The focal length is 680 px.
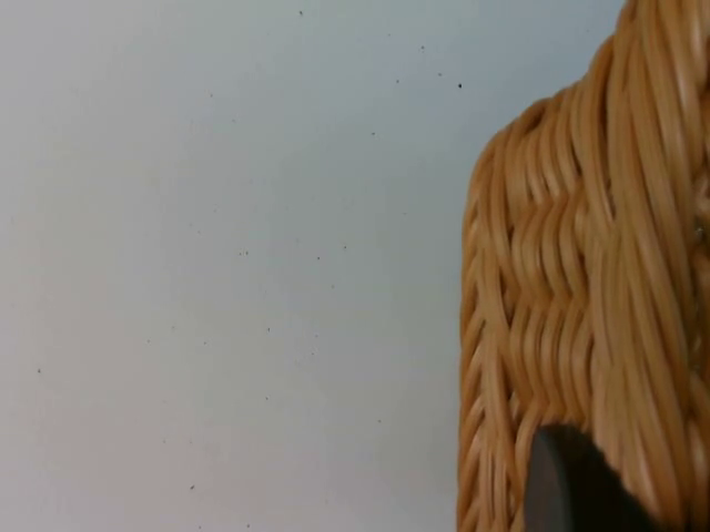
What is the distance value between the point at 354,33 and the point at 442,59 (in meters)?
0.048

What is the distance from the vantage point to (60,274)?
23.6 cm

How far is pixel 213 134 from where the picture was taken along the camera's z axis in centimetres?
27.0

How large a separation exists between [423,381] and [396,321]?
0.029m

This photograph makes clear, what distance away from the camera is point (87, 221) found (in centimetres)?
24.3

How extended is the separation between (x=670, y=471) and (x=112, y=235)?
0.203 metres

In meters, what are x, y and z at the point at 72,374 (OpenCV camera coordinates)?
(-0.097, 0.033, 0.233)

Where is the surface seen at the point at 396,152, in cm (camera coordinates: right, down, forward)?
(1.7, -5.7, 31.0)

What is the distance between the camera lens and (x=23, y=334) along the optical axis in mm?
228

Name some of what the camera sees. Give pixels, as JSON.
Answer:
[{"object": "basket", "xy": [577, 278]}]

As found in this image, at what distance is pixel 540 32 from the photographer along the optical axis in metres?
0.365

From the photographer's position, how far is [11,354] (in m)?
0.226

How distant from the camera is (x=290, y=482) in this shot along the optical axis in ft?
0.869

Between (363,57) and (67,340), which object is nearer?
(67,340)

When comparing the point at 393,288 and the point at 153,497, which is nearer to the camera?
the point at 153,497

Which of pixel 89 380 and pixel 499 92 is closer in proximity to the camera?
pixel 89 380

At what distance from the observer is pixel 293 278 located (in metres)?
0.277

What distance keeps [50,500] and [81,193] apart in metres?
0.104
